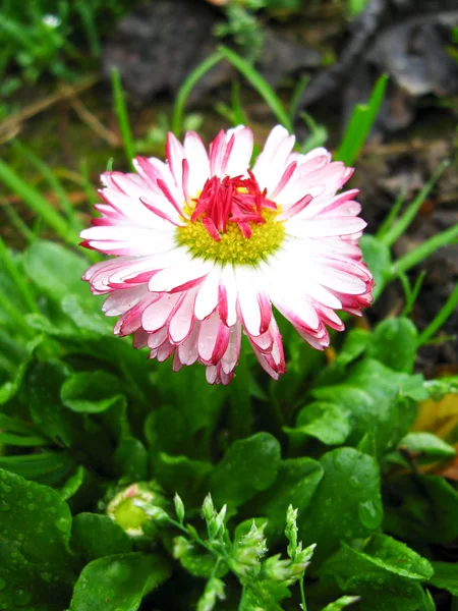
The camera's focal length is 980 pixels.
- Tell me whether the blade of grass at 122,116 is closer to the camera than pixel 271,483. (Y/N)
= N
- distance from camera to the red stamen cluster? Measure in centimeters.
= 15.0
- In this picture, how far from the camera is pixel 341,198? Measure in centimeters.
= 15.5
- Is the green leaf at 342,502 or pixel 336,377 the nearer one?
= green leaf at 342,502
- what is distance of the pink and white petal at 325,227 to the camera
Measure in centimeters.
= 15.3
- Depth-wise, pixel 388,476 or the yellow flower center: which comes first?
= yellow flower center
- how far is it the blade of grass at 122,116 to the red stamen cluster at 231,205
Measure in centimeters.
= 7.1
